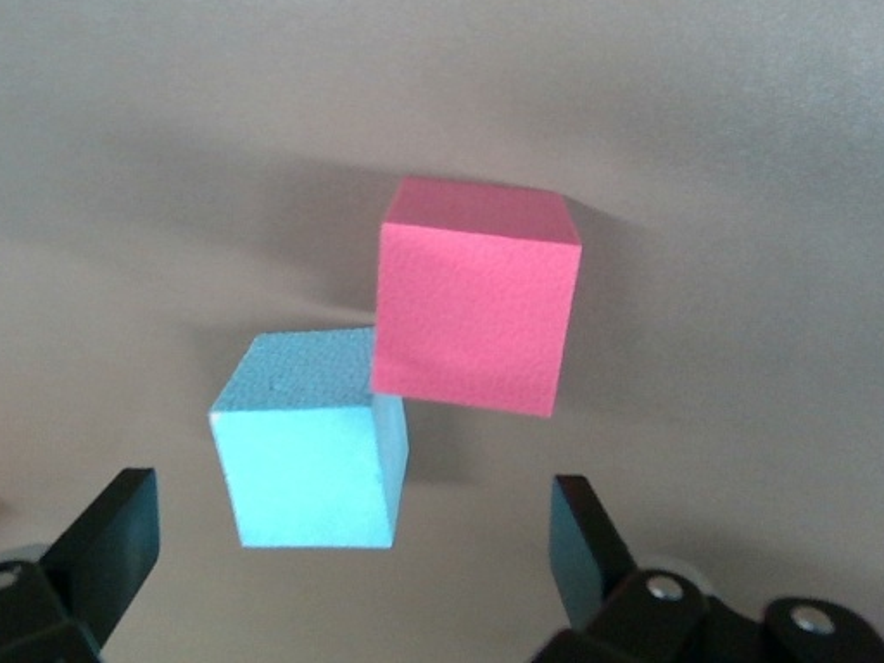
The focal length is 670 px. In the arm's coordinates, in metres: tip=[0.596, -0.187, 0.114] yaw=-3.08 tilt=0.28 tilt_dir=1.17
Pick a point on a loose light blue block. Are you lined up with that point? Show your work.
Loose light blue block: pixel (311, 441)
Spot straight below the gripper: (388, 384)
Error right in the picture ≈ -0.028 m
Error up in the picture ≈ -0.025 m
Picture right, in the arm's axes = (cos(yaw), sin(yaw)) = (cos(-3.08), sin(-3.08)) = (-0.998, -0.062)
Picture up, in the arm's axes = (-sin(yaw), cos(yaw)) = (0.062, -0.998)
Move = error right × picture right + error up × picture up = -0.028 × (-0.998, -0.062) + (-0.025) × (0.062, -0.998) = (0.026, 0.027) m
Goal = tip + move = (0.596, -0.187) + (0.026, 0.027) = (0.622, -0.160) m
Length of the move = √(0.026² + 0.027²) = 0.037 m
Lined up (within 0.02 m)? 0.037 ≥ 0.02, so no
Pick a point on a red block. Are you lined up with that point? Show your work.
Red block: pixel (475, 296)
Spot straight below the gripper: (388, 384)
Error right in the picture ≈ 0.028 m
Error up in the picture ≈ 0.032 m
Picture right, in the arm's axes = (cos(yaw), sin(yaw)) = (cos(-3.08), sin(-3.08)) = (-0.998, -0.062)
Picture up, in the arm's axes = (-sin(yaw), cos(yaw)) = (0.062, -0.998)
Move = error right × picture right + error up × picture up = 0.028 × (-0.998, -0.062) + 0.032 × (0.062, -0.998) = (-0.026, -0.034) m
Goal = tip + move = (0.596, -0.187) + (-0.026, -0.034) = (0.570, -0.221) m
Length of the move = √((-0.026)² + (-0.034)²) = 0.043 m
Lined up (within 0.02 m)? 0.043 ≥ 0.02, so no
